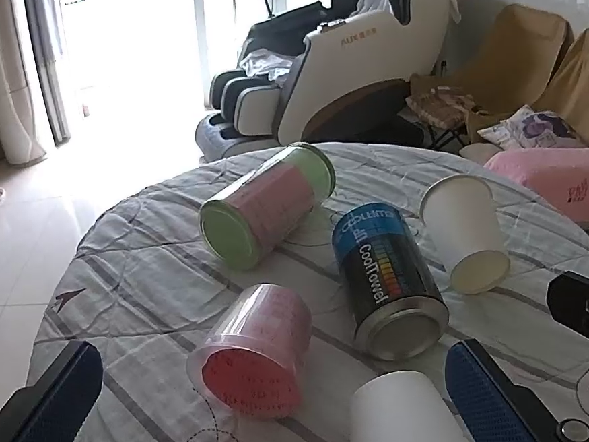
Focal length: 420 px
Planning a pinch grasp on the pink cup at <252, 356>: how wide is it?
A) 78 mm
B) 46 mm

A

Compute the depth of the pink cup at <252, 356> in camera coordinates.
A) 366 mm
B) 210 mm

B

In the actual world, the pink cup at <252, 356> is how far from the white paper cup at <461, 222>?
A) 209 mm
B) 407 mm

A

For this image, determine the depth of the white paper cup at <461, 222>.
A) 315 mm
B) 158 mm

A

